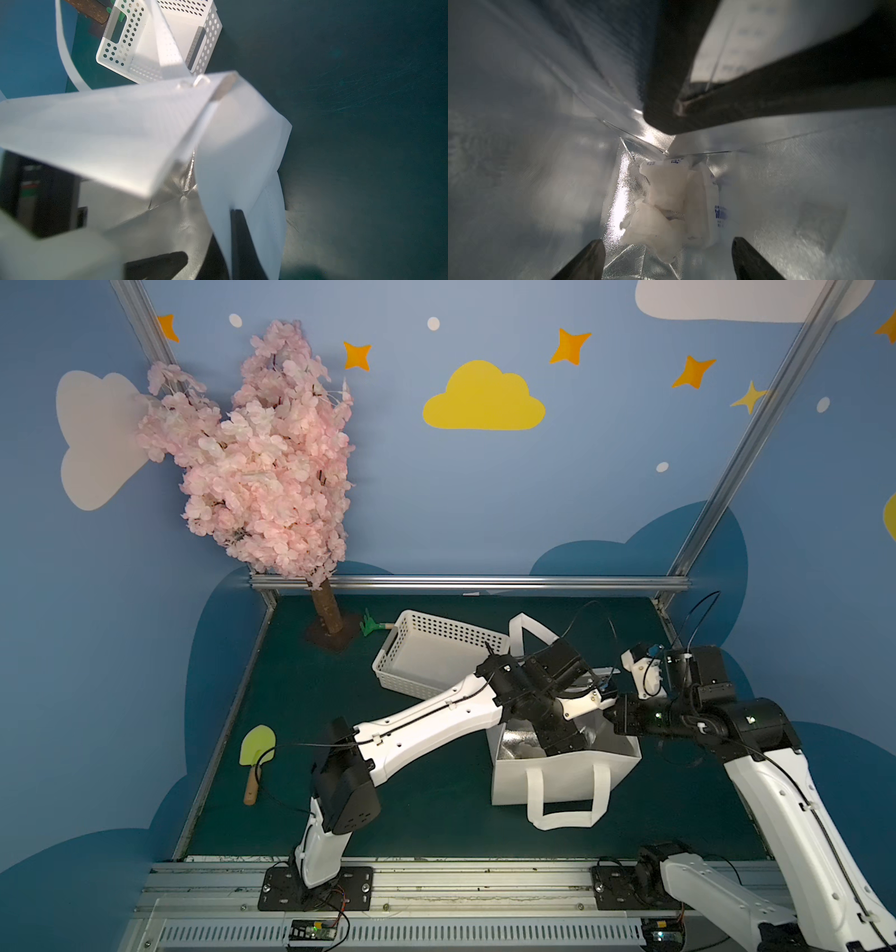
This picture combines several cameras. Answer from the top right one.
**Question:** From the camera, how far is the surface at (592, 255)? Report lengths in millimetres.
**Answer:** 79 millimetres

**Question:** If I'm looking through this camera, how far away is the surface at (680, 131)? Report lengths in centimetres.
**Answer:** 5.9 centimetres

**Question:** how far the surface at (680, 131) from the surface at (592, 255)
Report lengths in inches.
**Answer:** 2.9 inches

